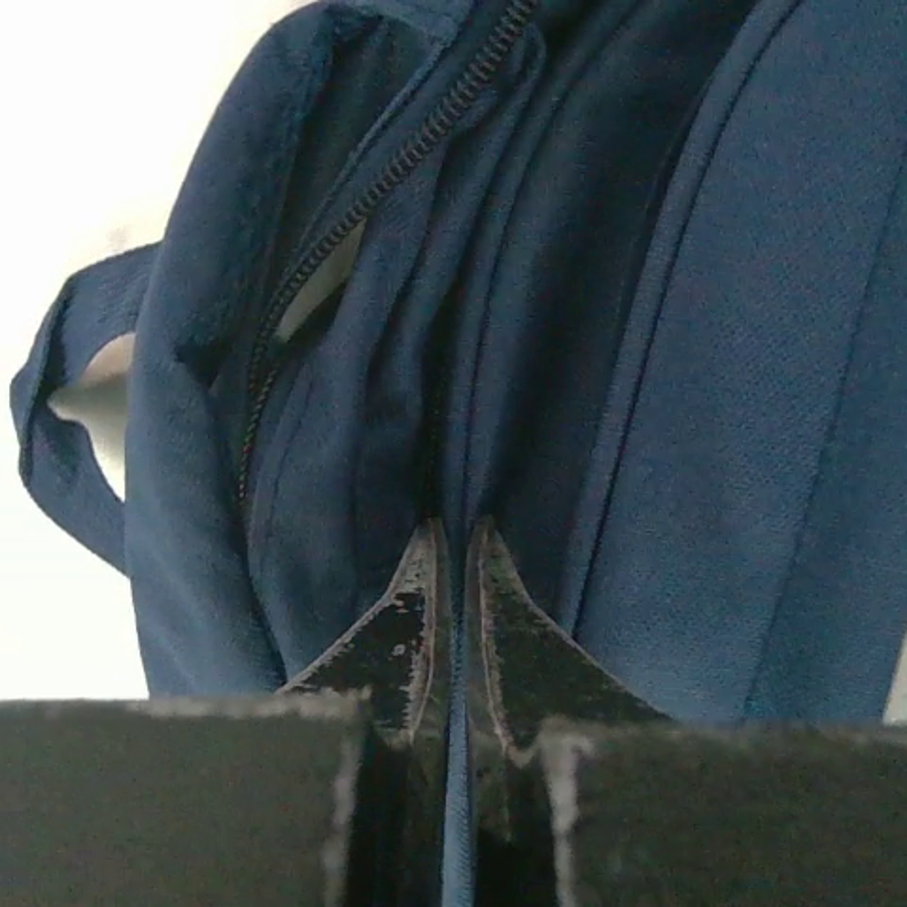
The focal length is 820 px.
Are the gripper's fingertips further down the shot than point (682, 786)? No.
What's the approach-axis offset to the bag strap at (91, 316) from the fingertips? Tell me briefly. Approximately 5.8 cm.
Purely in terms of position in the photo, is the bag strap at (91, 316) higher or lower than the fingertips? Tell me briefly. The bag strap at (91, 316) is higher in the photo.
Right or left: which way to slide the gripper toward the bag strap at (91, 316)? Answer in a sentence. Pretty sure it's left.
